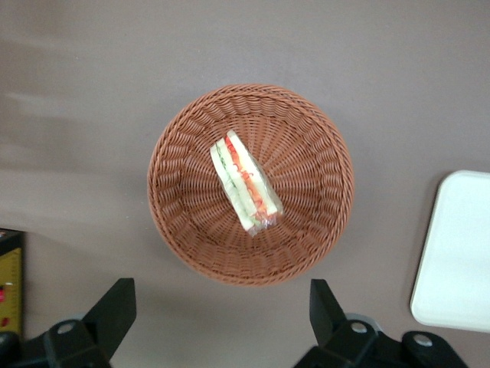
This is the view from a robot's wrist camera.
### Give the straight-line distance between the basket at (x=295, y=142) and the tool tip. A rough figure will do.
32 centimetres

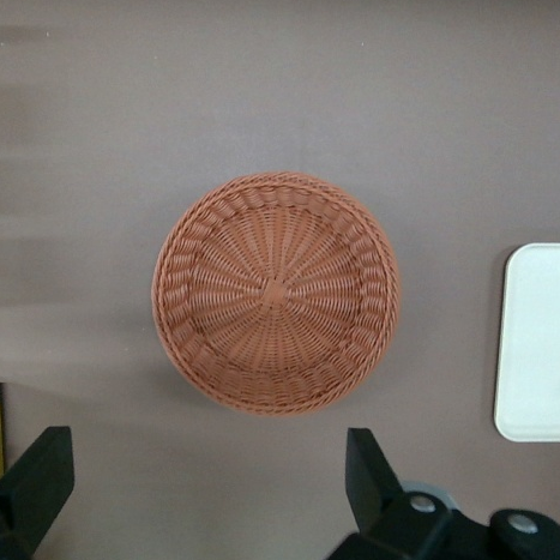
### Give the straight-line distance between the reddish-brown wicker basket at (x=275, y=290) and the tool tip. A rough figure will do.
43 centimetres

